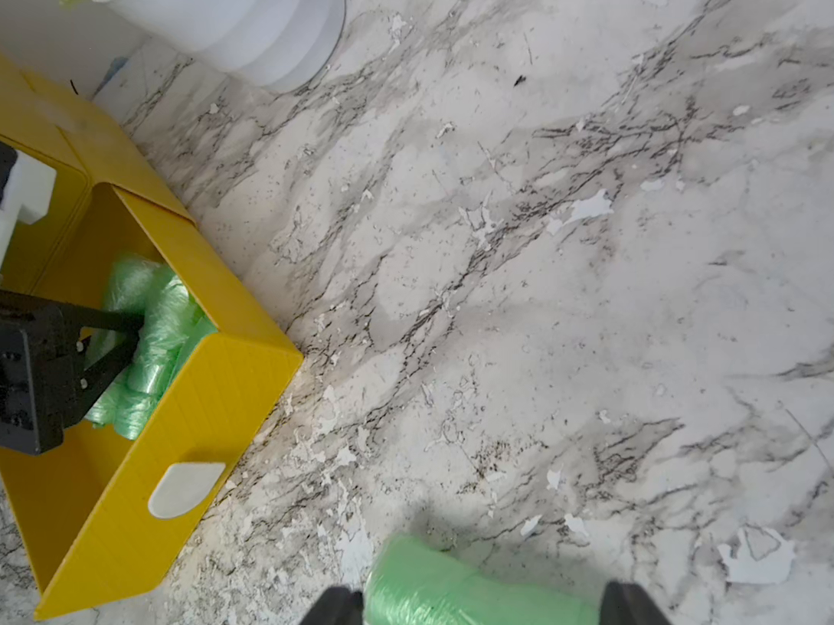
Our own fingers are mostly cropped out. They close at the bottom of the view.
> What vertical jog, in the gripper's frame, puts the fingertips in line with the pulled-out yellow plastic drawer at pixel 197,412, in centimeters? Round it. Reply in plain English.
The up/down offset of the pulled-out yellow plastic drawer at pixel 197,412 from the tool axis, in gripper coordinates, is 8 cm down.
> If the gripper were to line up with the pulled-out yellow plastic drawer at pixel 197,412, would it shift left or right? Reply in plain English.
The pulled-out yellow plastic drawer at pixel 197,412 is positioned to the gripper's left.
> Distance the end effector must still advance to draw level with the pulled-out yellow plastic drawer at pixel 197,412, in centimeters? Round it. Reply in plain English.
The along-axis distance from the fingertips to the pulled-out yellow plastic drawer at pixel 197,412 works out to 17 cm.
